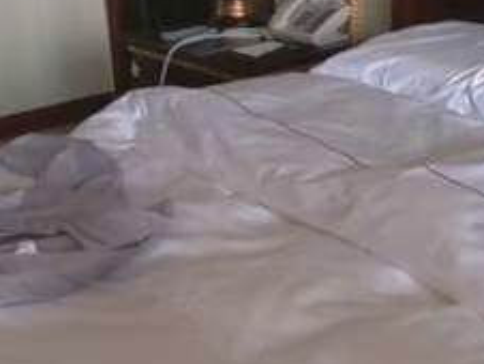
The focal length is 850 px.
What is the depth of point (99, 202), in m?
1.26
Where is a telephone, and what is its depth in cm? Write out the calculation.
Location: (315, 16)
Opposite edges: (275, 16), (350, 16)
Span in pixels = 350 − 275 = 75 px
Real span ≈ 20.9 cm
Depth = focal length × real span / span in pixels = 850 × 20.9 / 75 = 236.9 cm
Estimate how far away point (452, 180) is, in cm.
117.7
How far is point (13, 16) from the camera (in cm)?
351.7
